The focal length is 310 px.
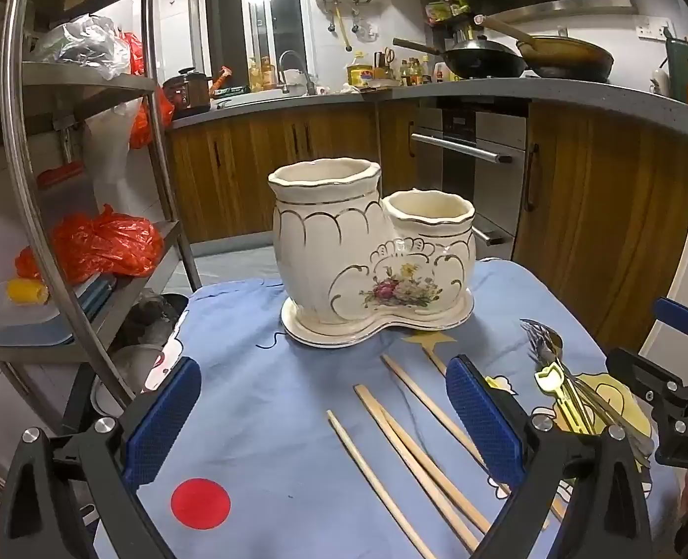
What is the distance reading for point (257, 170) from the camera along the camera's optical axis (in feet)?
4.69

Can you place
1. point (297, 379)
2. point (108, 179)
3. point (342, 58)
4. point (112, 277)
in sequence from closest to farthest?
point (297, 379) < point (112, 277) < point (108, 179) < point (342, 58)

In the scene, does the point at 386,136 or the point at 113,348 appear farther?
the point at 386,136

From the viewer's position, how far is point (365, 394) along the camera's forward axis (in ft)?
0.72

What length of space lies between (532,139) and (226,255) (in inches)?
59.79

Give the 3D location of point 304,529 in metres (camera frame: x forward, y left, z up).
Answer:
(0.132, 0.020, -0.145)

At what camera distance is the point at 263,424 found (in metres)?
0.20

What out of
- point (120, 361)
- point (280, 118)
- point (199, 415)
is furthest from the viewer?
point (280, 118)

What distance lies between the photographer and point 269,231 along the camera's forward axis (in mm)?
1615

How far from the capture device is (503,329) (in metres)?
0.27

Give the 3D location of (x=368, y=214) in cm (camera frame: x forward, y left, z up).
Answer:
(20.7, -1.7, 4.4)

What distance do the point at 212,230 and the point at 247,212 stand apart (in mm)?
222

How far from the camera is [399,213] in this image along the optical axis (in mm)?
226

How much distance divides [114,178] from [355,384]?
1066 mm

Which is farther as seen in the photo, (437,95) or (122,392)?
(437,95)

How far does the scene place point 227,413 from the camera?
0.661ft

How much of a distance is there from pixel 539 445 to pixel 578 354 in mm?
253

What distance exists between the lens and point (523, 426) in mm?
66

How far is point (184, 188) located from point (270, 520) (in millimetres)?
1598

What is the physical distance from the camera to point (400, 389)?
224mm

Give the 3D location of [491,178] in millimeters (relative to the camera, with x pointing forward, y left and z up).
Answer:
(688, -381, 255)

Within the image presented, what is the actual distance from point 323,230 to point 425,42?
200.2 centimetres

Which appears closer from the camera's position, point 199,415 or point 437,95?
point 199,415
